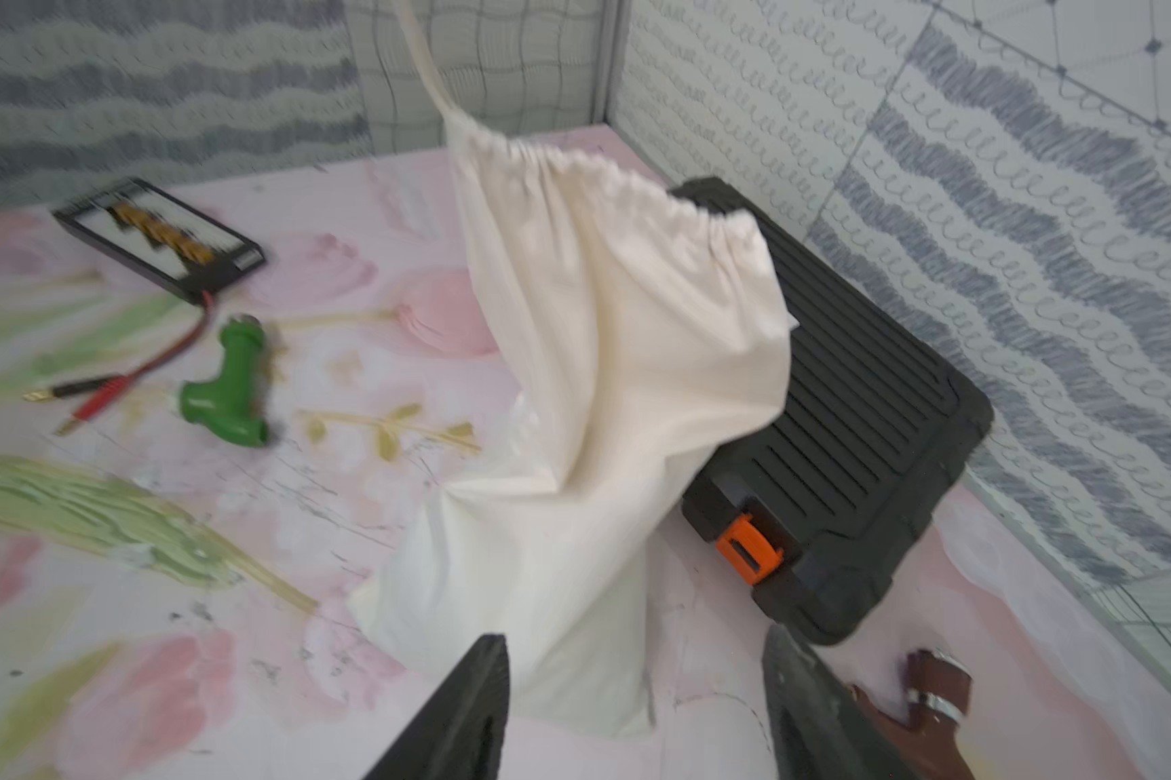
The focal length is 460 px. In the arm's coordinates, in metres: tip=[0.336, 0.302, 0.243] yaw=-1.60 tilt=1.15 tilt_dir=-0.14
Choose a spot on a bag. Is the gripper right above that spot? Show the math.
Bag: at (607, 317)
Where the gripper would land: (542, 741)
Offset right in the image ≈ -0.007 m (as if seen from straight overhead; perspective puts the point's pixel right of the landing spot)
Offset up in the image ≈ 0.115 m
Image right, in the arm's axes = (cos(yaw), sin(yaw)) = (cos(-1.60), sin(-1.60)) = (-0.029, -1.000)
Image up, in the arm's axes = (-sin(yaw), cos(yaw)) = (1.000, -0.029)
Move = offset right × image right + offset up × image up = -0.007 × (-0.029, -1.000) + 0.115 × (1.000, -0.029) = (0.115, 0.004) m
New position = tip + move = (0.336, 0.302) + (0.115, 0.004) = (0.451, 0.306) m
Distance to move = √(0.115² + 0.004²) = 0.115 m
Lined up (within 0.02 m)? 0.115 ≥ 0.02, so no
